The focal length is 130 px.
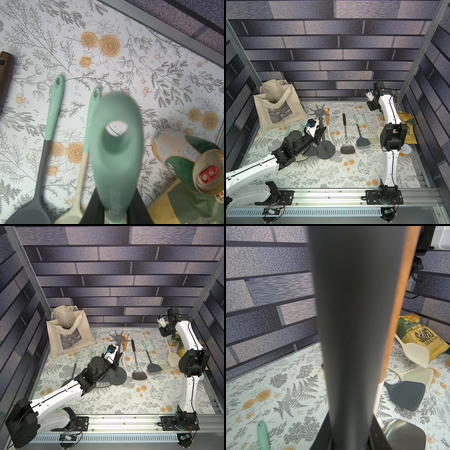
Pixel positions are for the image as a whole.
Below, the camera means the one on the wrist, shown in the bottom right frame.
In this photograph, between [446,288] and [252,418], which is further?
[446,288]

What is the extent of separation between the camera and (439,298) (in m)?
0.53

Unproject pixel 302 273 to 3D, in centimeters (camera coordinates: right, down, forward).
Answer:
(-14.1, -24.0, 51.1)

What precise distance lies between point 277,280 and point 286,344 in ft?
0.82

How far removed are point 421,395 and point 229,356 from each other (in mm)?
650

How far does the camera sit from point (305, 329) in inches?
24.26

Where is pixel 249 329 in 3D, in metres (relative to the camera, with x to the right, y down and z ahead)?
(-0.319, -0.029, 0.482)

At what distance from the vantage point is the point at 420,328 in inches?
21.54

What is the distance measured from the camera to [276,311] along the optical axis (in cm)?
51.1

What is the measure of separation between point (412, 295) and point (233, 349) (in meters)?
0.81

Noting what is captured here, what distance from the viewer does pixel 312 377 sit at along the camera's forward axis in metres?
0.46

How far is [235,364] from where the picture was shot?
50.2 cm

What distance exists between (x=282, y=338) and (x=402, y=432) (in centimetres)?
52.4

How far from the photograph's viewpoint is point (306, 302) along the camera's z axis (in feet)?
1.87

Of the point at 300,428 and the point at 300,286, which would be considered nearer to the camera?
the point at 300,428

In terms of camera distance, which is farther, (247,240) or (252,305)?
(252,305)

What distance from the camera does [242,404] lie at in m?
0.40

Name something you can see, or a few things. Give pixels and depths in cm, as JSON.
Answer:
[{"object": "chips bag", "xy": [423, 340], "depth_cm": 51.5}]
